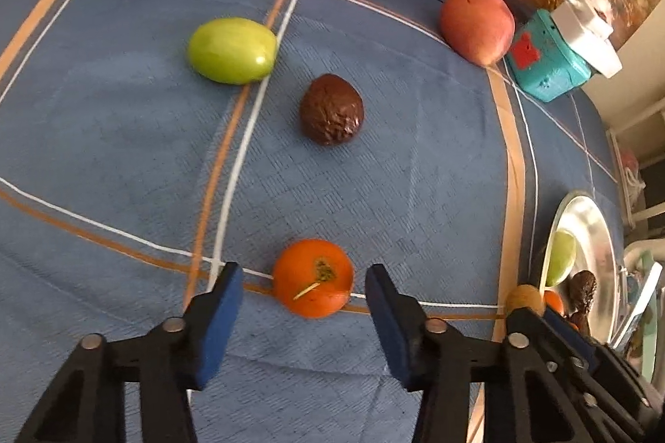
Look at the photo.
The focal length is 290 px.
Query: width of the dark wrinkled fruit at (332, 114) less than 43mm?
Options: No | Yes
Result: Yes
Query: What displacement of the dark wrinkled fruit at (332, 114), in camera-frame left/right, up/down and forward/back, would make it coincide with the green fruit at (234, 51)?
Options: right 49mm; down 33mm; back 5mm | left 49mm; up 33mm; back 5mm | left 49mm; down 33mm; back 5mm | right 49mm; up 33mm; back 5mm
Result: left 49mm; up 33mm; back 5mm
